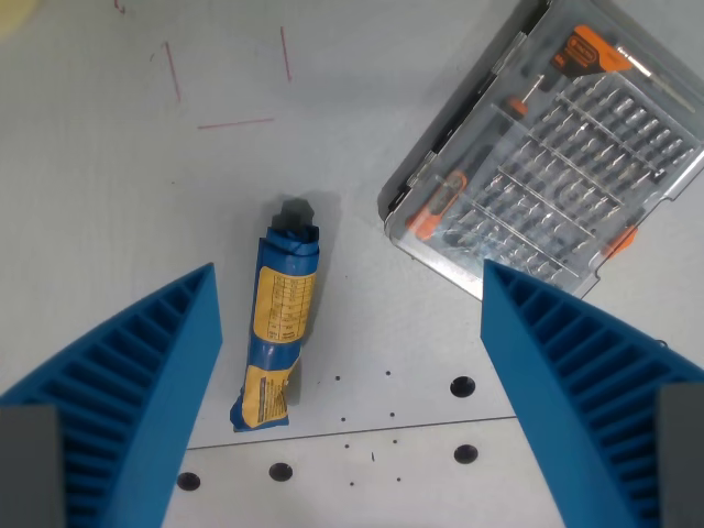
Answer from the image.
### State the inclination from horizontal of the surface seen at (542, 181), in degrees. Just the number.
3

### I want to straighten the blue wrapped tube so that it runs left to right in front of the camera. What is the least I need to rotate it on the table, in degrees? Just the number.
79

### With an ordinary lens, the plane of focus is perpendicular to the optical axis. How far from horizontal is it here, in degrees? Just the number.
25

